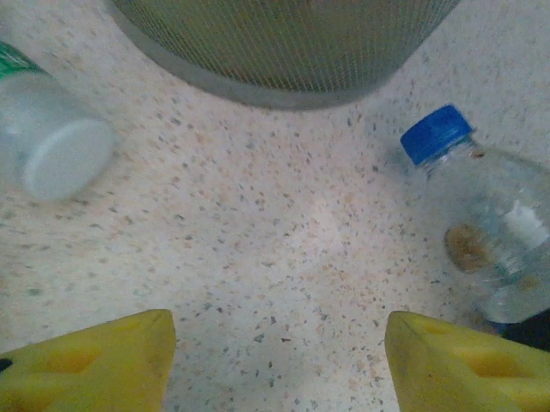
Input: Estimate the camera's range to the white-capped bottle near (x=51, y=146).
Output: Approximately 0.110 metres.
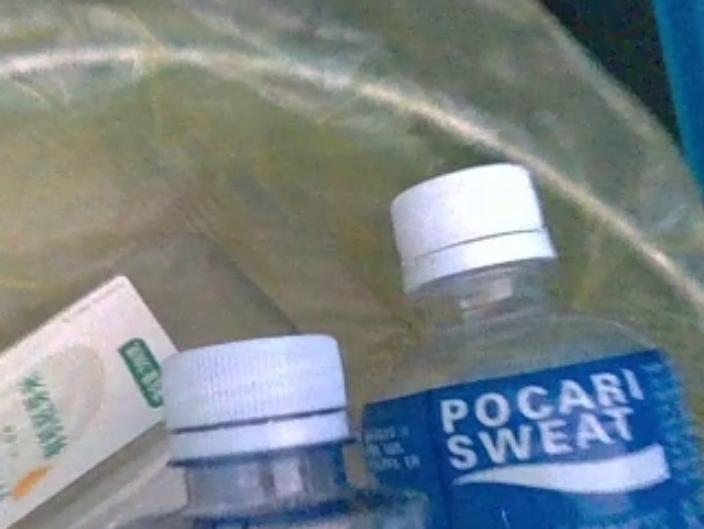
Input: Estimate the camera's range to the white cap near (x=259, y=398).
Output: Approximately 0.142 metres.
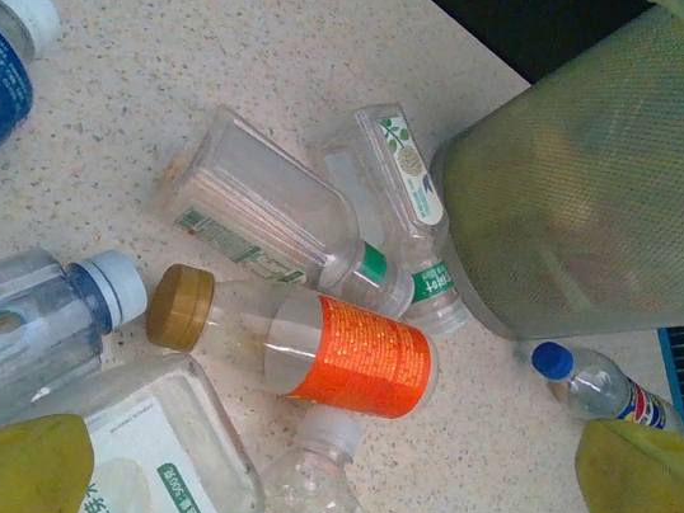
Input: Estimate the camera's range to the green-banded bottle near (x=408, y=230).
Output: Approximately 0.323 metres.
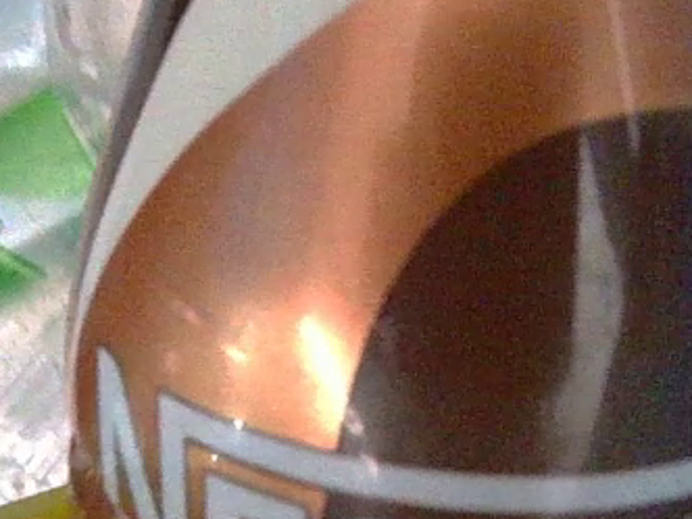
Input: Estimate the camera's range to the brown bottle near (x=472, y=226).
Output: Approximately 0.048 metres.
